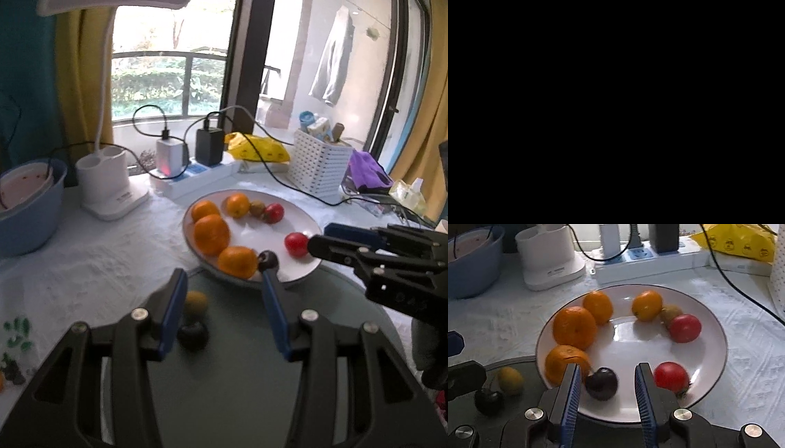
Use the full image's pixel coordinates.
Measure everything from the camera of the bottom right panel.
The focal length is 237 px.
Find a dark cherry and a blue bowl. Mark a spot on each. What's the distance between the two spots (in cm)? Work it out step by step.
Dark cherry: at (600, 382), depth ~ 17.9 cm
Blue bowl: at (464, 271), depth ~ 30.6 cm
Offset in the image plane ~ 23.7 cm
Depth offset = 30.6 - 17.9 = 12.7 cm
Straight-line distance = sqrt(offset in the image plane**2 + depth offset**2) = sqrt(23.7**2 + 12.7**2) = 26.9 cm
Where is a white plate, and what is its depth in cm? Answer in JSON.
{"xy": [702, 364], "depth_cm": 19.8}
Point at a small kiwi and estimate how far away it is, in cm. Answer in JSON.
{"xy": [669, 313], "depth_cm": 24.2}
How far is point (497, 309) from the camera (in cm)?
32.5
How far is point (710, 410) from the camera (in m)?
0.174
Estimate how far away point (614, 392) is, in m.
0.183
